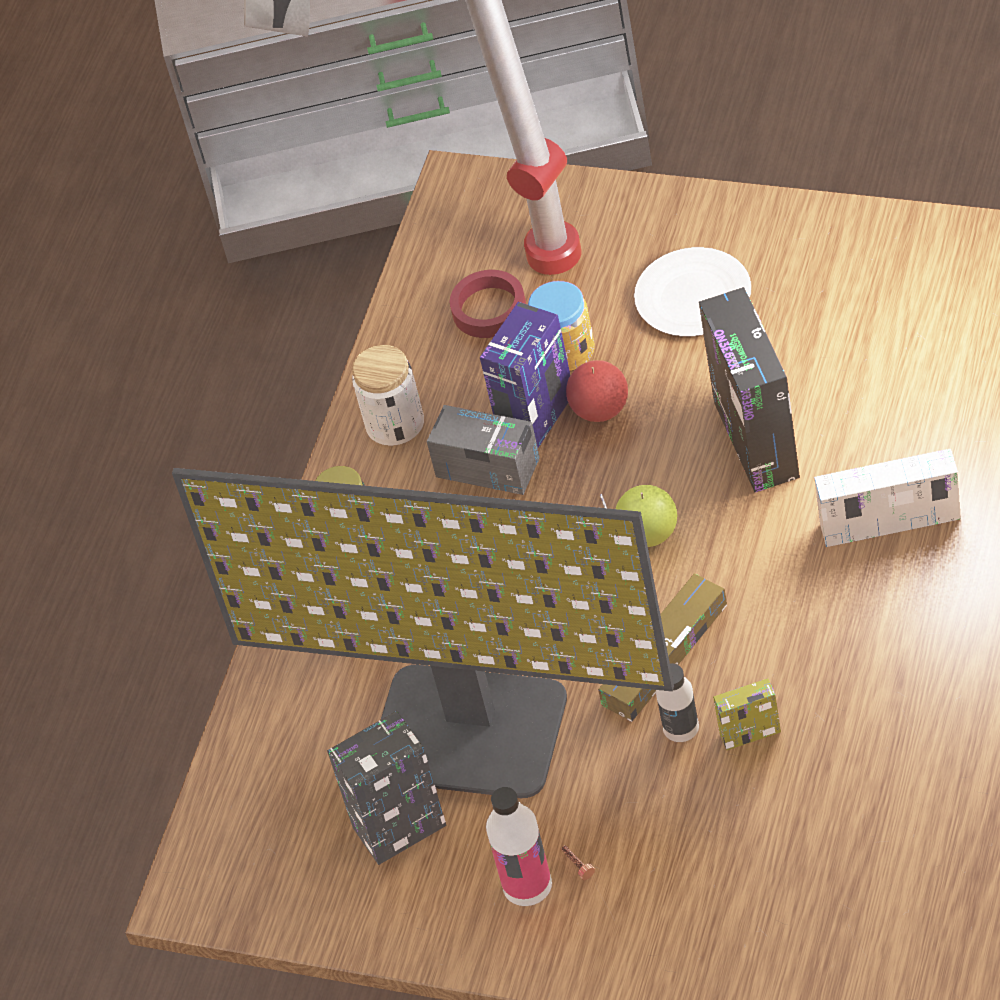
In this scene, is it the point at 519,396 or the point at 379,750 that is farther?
the point at 519,396

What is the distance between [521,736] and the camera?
4194 millimetres

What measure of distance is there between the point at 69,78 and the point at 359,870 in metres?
2.212

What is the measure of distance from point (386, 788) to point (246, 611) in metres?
0.275

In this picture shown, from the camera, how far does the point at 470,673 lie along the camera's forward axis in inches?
162.40

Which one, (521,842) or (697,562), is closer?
(521,842)

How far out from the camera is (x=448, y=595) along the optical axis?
3.986 metres

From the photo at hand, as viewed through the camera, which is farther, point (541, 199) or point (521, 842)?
point (541, 199)

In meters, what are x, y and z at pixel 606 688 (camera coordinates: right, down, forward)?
(0.128, 0.226, 4.187)

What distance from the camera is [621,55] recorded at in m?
5.467

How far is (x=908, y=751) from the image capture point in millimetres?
4111

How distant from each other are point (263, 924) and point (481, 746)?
0.340m

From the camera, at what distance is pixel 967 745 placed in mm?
4104

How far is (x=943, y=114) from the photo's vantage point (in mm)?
5573

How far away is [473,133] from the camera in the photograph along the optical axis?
5.571 metres

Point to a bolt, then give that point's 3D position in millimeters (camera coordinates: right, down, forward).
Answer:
[583,868], at (97, 428, 4056)

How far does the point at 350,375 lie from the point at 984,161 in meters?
1.365

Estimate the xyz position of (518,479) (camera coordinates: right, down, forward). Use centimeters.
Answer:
(2.3, -2.6, 440.9)
